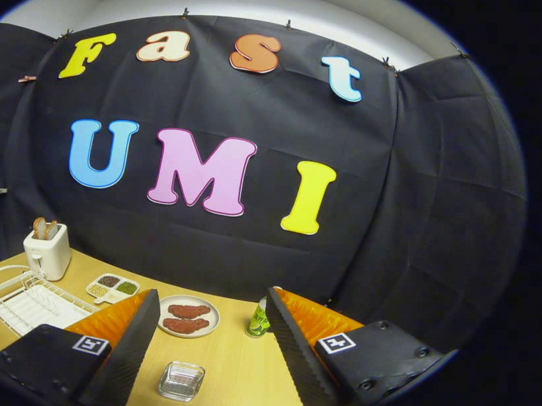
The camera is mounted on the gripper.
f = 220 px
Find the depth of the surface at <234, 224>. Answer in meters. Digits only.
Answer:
0.753
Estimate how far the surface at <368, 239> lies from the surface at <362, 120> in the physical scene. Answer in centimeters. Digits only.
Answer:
58.0
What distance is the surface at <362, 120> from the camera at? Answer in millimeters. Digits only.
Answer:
797
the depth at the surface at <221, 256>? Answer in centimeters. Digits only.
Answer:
75.9
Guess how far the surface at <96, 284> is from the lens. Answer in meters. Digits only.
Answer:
0.476
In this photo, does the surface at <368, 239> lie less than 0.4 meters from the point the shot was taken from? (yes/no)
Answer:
No.
